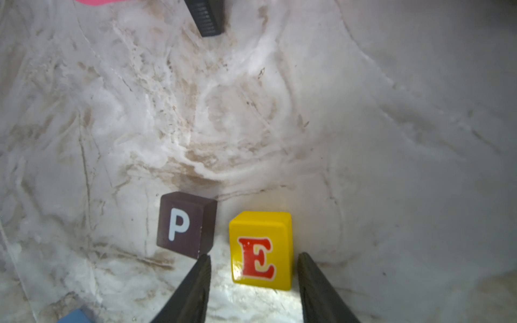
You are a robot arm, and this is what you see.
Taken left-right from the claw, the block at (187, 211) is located 3.9cm to the left.
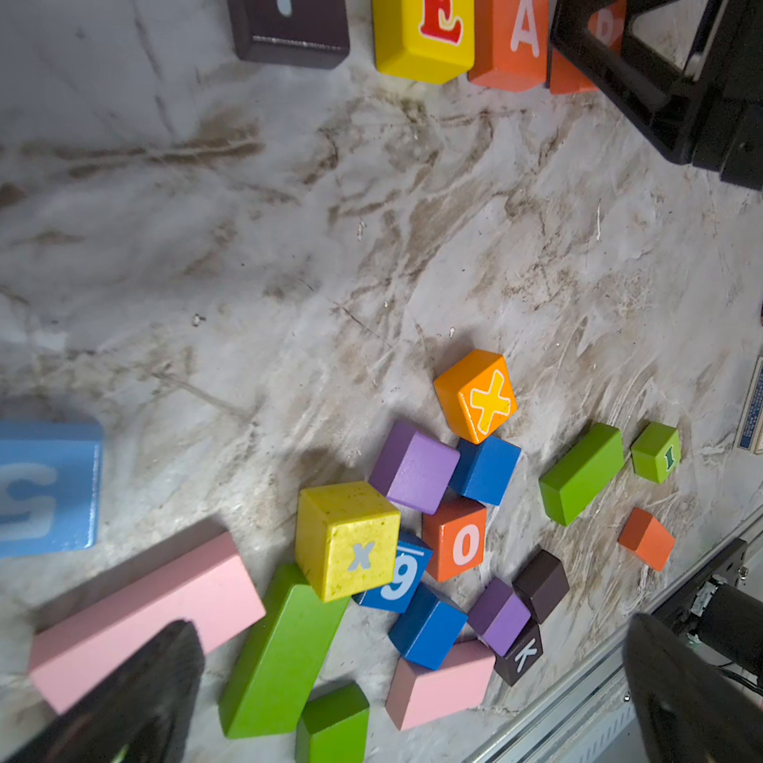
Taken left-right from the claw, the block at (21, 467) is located 9.8cm to the left.
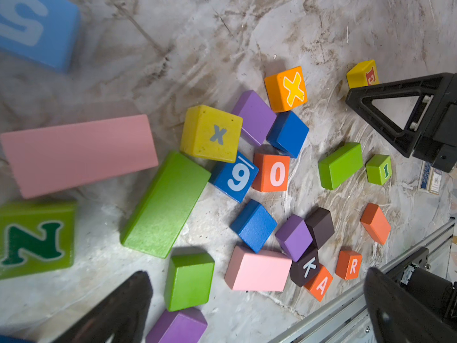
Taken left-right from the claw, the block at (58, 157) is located 9.7cm to the left.
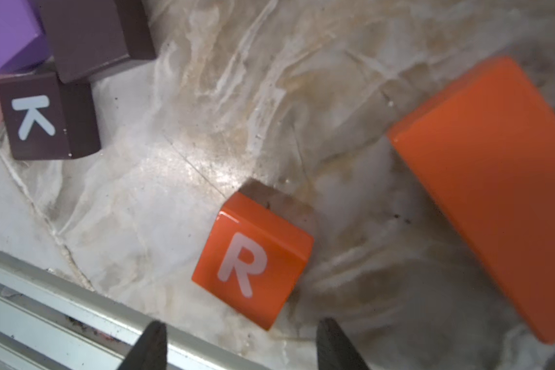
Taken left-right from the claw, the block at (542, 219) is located 6.7cm to the right.
